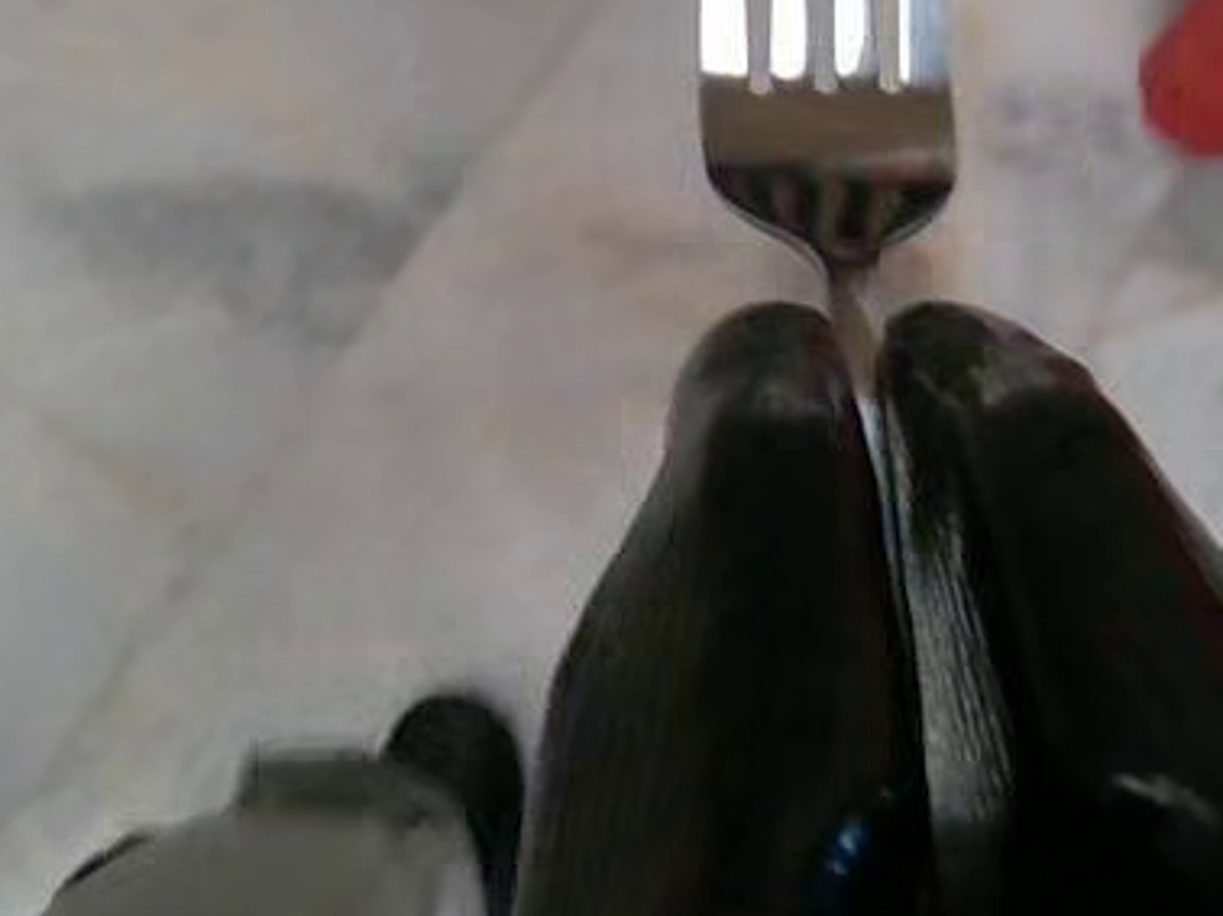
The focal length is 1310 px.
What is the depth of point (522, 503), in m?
0.655
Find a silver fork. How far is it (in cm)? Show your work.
Location: (826, 124)
Opposite edges: (701, 85), (946, 64)
Apparent span = √((946 - 701)² + (85 - 64)²) = 246 px
Physical span ≈ 2.4 cm
Depth = focal length · physical span / apparent span = 1310 · 2.4 / 246 = 12.8 cm
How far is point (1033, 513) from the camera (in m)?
0.066
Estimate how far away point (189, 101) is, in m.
0.692
